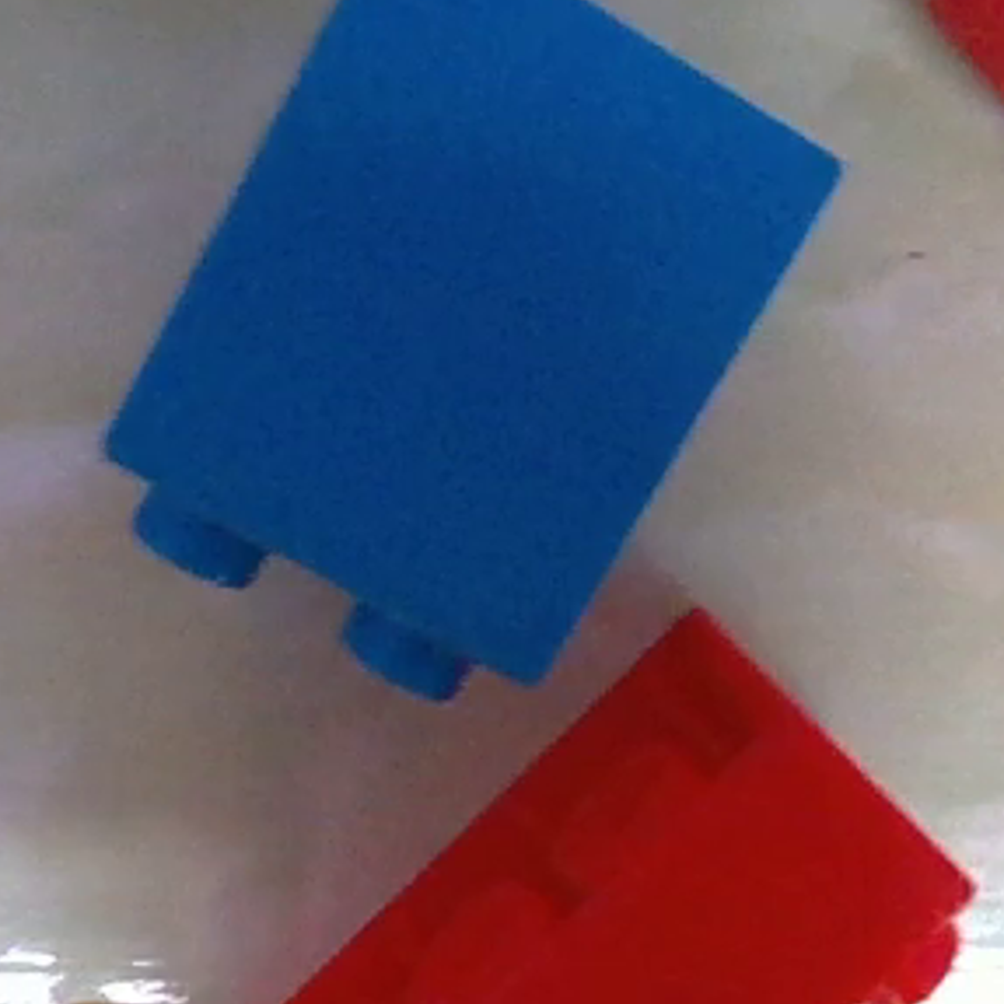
The distance between the lens and the blue lego @ (505, 243) is 3.3 inches.
To grasp the blue lego @ (505, 243), the gripper must open about 1.2 inches.
